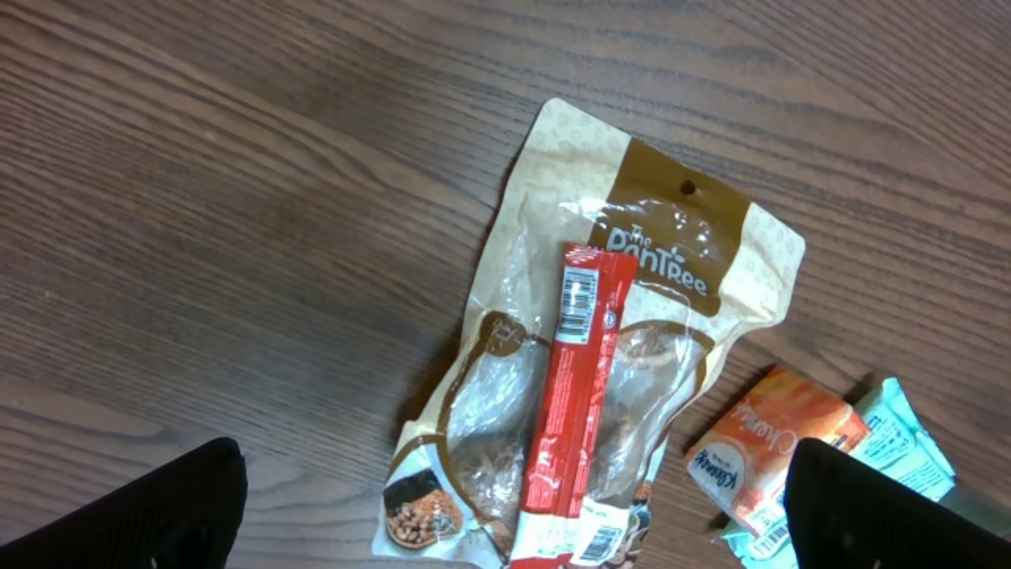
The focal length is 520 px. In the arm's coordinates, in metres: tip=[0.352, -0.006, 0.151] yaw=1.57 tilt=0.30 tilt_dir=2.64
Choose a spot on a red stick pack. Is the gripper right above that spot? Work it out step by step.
Red stick pack: at (556, 514)
Going straight down, the gripper lands at: (457, 292)
Offset right in the image ≈ 0.043 m
Offset up in the image ≈ -0.100 m
Image right, in the arm's axes = (cos(yaw), sin(yaw)) = (cos(1.57), sin(1.57)) = (0.001, 1.000)
Image up, in the arm's axes = (-sin(yaw), cos(yaw)) = (-1.000, 0.001)
Move = offset right * image right + offset up * image up = 0.043 * (0.001, 1.000) + (-0.100) * (-1.000, 0.001) = (0.100, 0.043) m
Target = tip + move = (0.352, -0.006) + (0.100, 0.043) = (0.452, 0.037) m
Distance to move = sqrt(0.100^2 + 0.043^2) = 0.109 m
Lined up (within 0.02 m)? 0.109 >= 0.02, so no
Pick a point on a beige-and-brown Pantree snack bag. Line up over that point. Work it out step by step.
Beige-and-brown Pantree snack bag: at (602, 195)
Going straight down, the gripper lands at: (457, 292)
Offset right in the image ≈ 0.064 m
Offset up in the image ≈ 0.047 m
Image right, in the arm's axes = (cos(yaw), sin(yaw)) = (cos(1.57), sin(1.57)) = (0.001, 1.000)
Image up, in the arm's axes = (-sin(yaw), cos(yaw)) = (-1.000, 0.001)
Move = offset right * image right + offset up * image up = 0.064 * (0.001, 1.000) + 0.047 * (-1.000, 0.001) = (-0.047, 0.064) m
Target = tip + move = (0.352, -0.006) + (-0.047, 0.064) = (0.305, 0.058) m
Distance to move = sqrt((-0.047)^2 + 0.064^2) = 0.079 m
Lined up to begin with (within 0.02 m)? 0.079 >= 0.02, so no
